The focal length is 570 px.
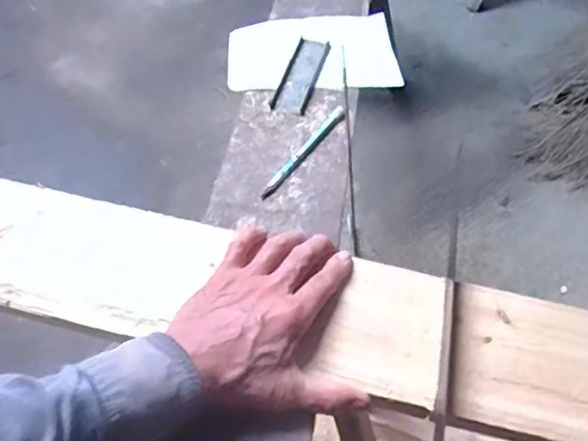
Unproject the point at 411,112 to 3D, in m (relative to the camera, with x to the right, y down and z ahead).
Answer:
(0.269, -0.248, 1.312)

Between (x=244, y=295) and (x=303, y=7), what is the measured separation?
528 millimetres

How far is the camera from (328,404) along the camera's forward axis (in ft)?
1.336

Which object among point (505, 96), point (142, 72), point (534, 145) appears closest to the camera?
point (534, 145)

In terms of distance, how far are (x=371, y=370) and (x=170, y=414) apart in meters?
0.152

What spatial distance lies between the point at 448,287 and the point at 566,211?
2.601ft

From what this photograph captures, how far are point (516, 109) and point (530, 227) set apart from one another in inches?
13.47

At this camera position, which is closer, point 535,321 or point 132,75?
point 535,321

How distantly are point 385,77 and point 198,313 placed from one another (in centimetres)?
41.1

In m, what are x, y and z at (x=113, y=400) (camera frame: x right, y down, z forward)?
(-0.107, 0.106, 0.339)

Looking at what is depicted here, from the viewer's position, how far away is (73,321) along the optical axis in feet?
1.456

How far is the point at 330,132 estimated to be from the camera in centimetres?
62.5

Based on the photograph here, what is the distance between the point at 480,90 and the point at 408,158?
0.316 meters

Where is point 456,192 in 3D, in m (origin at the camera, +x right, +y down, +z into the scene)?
(0.343, -0.059, 1.202)

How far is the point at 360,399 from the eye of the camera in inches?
16.36

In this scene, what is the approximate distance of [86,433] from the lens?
32.4 cm

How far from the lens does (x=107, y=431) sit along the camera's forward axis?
0.334 m

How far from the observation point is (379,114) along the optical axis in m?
1.295

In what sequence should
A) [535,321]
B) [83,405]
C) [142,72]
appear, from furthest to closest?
1. [142,72]
2. [535,321]
3. [83,405]

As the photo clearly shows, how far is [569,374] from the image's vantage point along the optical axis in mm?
438

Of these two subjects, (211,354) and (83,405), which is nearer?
(83,405)

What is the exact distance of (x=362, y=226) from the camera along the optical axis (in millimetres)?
1128
